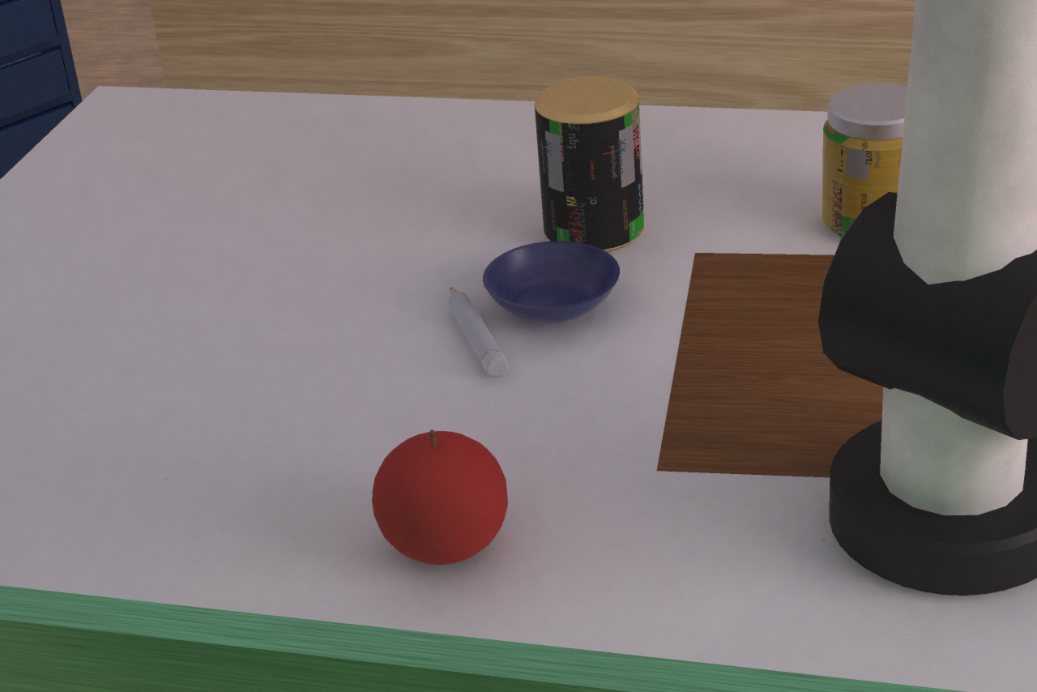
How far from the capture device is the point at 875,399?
1135 mm

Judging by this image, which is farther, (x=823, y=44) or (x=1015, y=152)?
(x=823, y=44)

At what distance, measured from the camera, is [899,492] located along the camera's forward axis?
988 mm

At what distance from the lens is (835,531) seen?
3.322ft

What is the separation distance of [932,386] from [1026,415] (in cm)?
4.9

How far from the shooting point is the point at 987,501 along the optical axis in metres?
0.97

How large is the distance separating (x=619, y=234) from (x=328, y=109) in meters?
0.37

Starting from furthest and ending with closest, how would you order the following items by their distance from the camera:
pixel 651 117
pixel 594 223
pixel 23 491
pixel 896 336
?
pixel 651 117
pixel 594 223
pixel 23 491
pixel 896 336

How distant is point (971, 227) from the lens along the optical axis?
88.8 cm

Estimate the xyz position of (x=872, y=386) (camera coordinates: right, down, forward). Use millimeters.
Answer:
(222, 25, 1148)

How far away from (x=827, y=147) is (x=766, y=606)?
425 millimetres

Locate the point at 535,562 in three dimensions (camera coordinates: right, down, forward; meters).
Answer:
(0.009, 0.121, 1.022)

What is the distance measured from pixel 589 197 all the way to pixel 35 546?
458mm

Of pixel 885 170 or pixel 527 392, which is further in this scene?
pixel 885 170

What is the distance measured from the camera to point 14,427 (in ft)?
3.87

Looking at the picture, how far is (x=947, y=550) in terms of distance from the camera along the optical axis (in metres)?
0.95

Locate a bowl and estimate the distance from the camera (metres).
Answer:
(551, 280), 1.281 metres

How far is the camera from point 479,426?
3.747 ft
